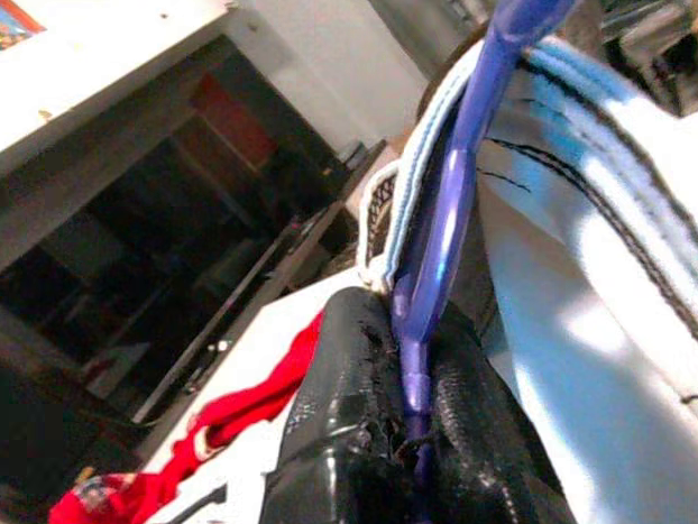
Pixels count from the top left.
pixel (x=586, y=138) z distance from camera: 67 mm
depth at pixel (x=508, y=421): 61 mm
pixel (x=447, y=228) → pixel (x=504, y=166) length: 26 mm
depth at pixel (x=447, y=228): 65 mm
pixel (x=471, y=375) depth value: 65 mm
